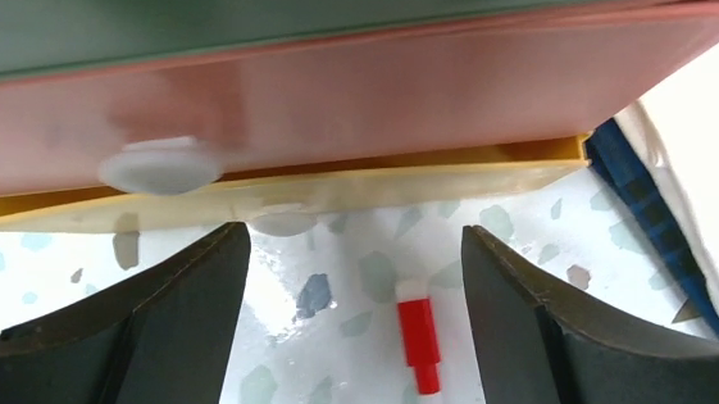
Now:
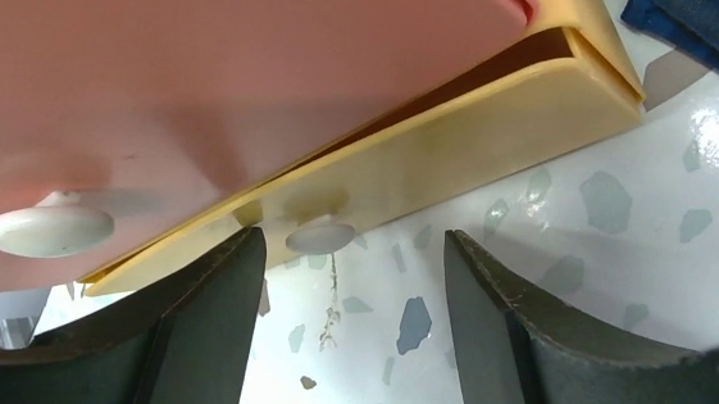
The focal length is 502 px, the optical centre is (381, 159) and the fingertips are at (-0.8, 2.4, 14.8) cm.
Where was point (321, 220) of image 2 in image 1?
[290, 207]
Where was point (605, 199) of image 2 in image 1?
[496, 225]
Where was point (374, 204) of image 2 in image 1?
[327, 202]
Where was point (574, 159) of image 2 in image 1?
[483, 197]
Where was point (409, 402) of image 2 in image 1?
[293, 365]
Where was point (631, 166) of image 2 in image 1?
[518, 206]
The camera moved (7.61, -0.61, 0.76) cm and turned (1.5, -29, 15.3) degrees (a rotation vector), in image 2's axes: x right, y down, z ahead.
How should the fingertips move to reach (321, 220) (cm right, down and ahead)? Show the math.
Same point in image 1: (290, 207)
Lens distortion: small
Corrected for the turn = (290, 207) rotated by (-1.5, 29, -15.3) degrees = (567, 211)
Parallax in x = 567 - 321 = 246 px
Pixels from centre = 567 - 381 = 186 px
Depth = (focal length · move right - pixels from centre · move ahead) / parallax = (502 · 7.61 - 186 · 0.76) / 246 = (3820.22 - 141.36) / 246 = 3678.86 / 246 = 15.0 cm
Right of the camera = (x - centre x) · depth / focal length = (321 - 381) · 15.0 / 502 = -1.8 cm
Down from the camera = (y - centre y) · depth / focal length = (220 - 159) · 15.0 / 502 = 1.8 cm
From the fingertips = (right, down, depth) - fingertips = (-1.8, 1.8, 15.0) - (-0.8, 2.4, 14.8) = (-1.0, -0.6, 0.2) cm
Would closing now pinch that exact spot? maybe
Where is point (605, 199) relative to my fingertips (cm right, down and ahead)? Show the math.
Same point in image 1: (496, 225)
Lens distortion: small
Corrected for the turn = (496, 225) rotated by (-1.5, 29, -15.3) degrees = (852, 177)
Parallax in x = 852 - 605 = 247 px
Pixels from centre = 852 - 381 = 471 px
Depth = (focal length · move right - pixels from centre · move ahead) / parallax = (502 · 7.61 - 471 · 0.76) / 247 = (3820.22 - 357.96) / 247 = 3462.26 / 247 = 14.0 cm
Right of the camera = (x - centre x) · depth / focal length = (605 - 381) · 14.0 / 502 = 6.2 cm
Down from the camera = (y - centre y) · depth / focal length = (199 - 159) · 14.0 / 502 = 1.1 cm
From the fingertips = (right, down, depth) - fingertips = (6.2, 1.1, 14.0) - (-0.8, 2.4, 14.8) = (7.0, -1.3, -0.8) cm
Would closing now pinch that exact spot? no
